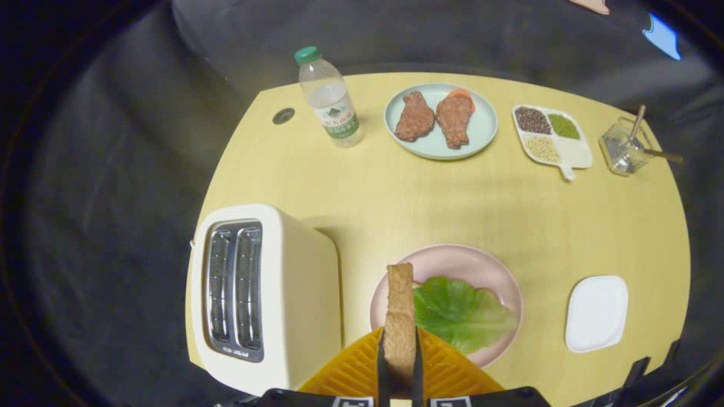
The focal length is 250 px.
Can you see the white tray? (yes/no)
Yes
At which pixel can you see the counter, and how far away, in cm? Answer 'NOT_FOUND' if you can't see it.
(383, 200), 39 cm
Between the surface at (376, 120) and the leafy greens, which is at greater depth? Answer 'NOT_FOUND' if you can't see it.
The surface at (376, 120)
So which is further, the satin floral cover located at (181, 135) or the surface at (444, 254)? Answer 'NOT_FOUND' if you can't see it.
NOT_FOUND
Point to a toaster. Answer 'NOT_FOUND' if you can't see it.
(262, 294)
